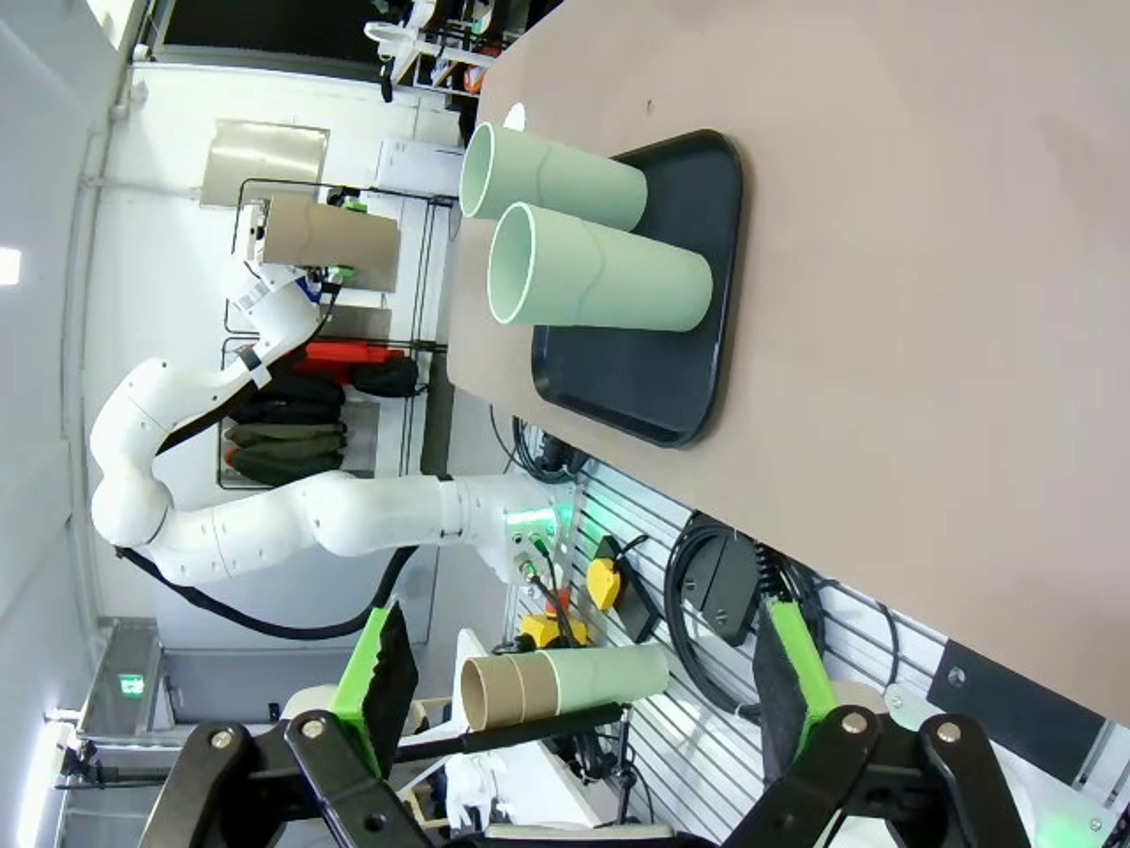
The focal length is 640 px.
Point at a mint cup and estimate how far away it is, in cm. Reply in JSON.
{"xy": [562, 269], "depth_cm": 41.5}
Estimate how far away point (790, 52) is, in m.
0.396
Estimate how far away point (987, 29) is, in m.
0.250
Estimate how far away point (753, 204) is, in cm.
44.1
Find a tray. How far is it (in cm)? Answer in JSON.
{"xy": [645, 384], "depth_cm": 56.9}
